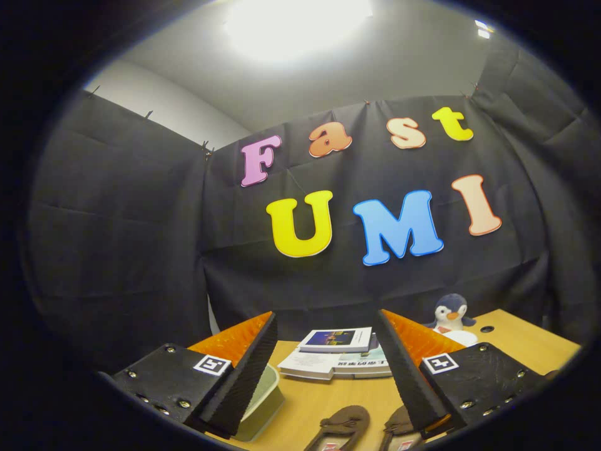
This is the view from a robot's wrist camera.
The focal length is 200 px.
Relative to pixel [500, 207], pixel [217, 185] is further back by 0.651m.
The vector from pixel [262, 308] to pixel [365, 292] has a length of 0.519m.
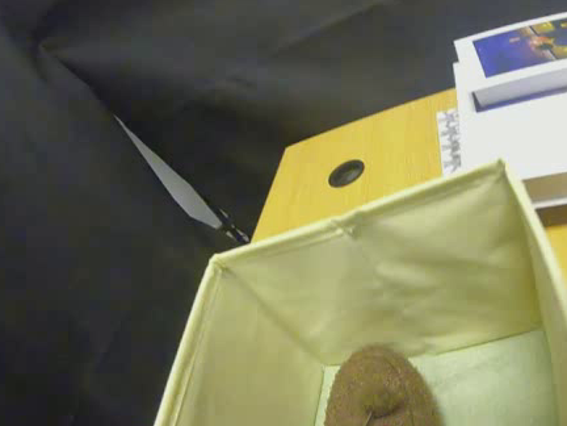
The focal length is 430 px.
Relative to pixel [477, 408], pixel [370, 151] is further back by 0.344m.
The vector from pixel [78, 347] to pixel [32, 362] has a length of 0.097m.
